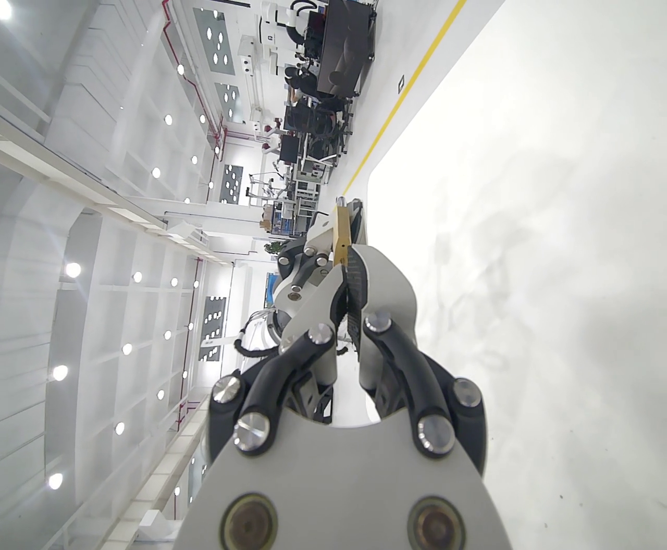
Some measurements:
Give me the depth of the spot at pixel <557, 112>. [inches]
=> ~7.7 inches
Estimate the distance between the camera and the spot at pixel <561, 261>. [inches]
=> ~7.4 inches
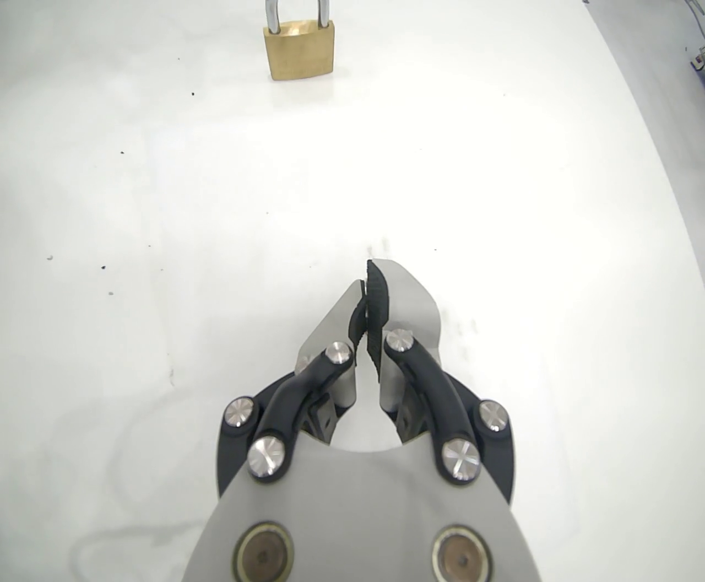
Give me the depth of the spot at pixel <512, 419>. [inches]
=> ~6.2 inches
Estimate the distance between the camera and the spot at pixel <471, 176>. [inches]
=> ~7.4 inches
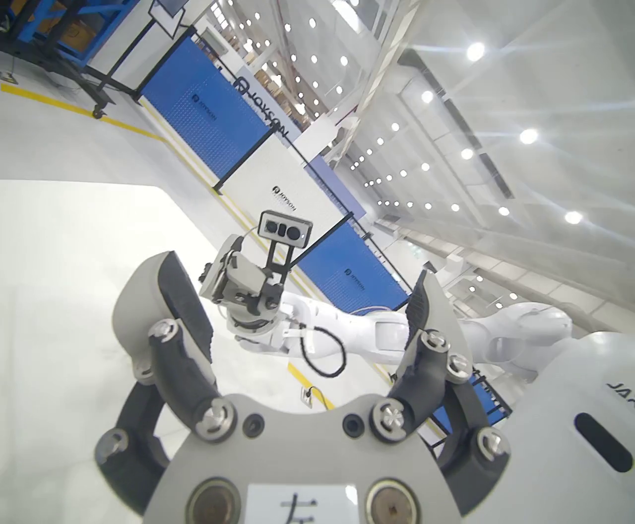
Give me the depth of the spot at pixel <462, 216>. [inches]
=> ~243.7 inches
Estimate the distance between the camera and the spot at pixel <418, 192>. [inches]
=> ~265.9 inches
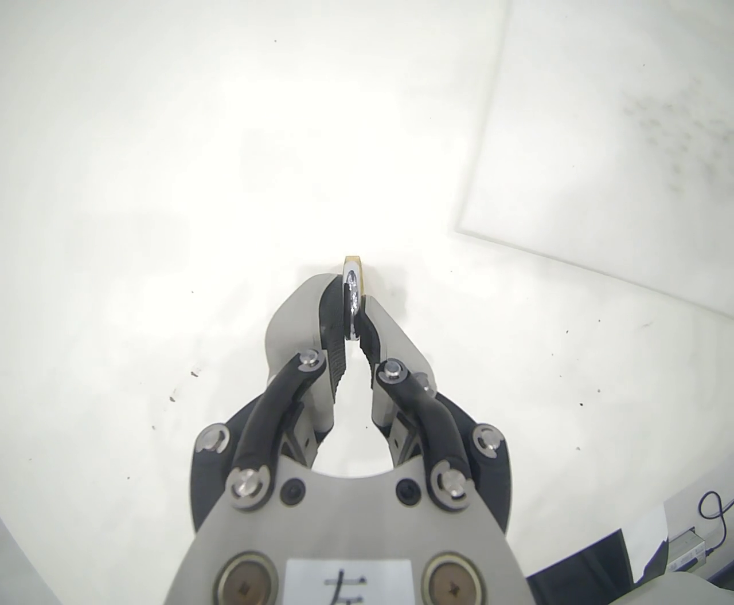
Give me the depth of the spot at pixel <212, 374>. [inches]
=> ~7.1 inches
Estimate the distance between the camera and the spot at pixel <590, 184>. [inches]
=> ~6.7 inches
